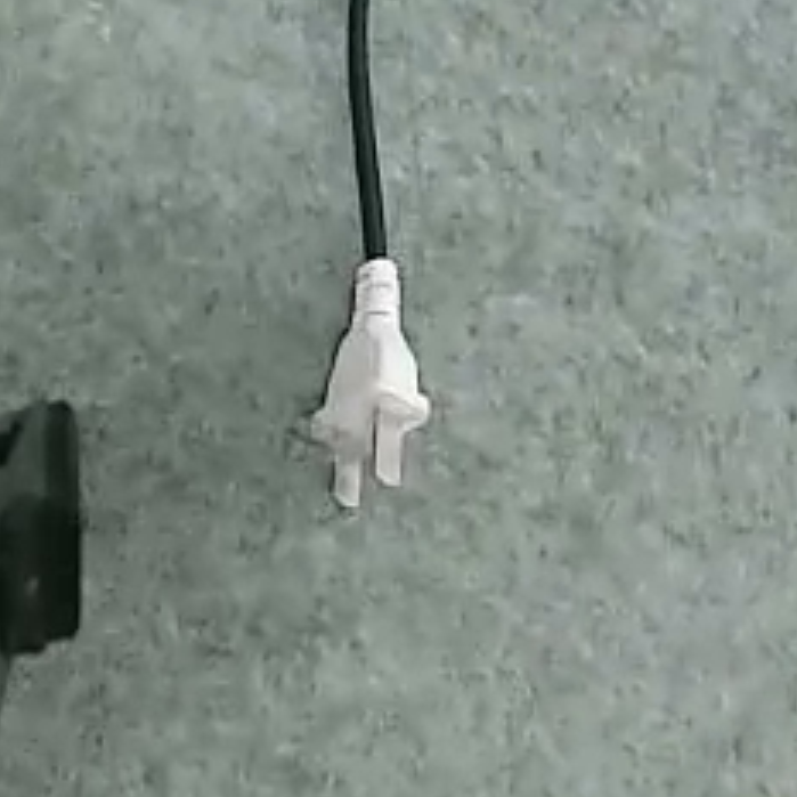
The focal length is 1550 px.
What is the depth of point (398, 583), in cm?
31.1
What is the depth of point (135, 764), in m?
0.271
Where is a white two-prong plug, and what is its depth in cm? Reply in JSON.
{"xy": [374, 405], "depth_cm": 30.8}
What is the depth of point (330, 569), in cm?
30.4
